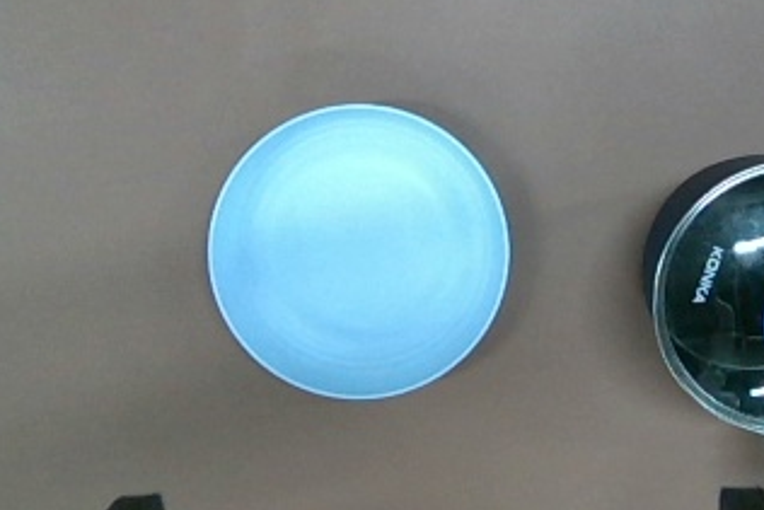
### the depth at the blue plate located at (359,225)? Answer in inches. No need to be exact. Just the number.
25

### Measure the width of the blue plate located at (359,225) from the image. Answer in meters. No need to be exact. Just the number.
0.20

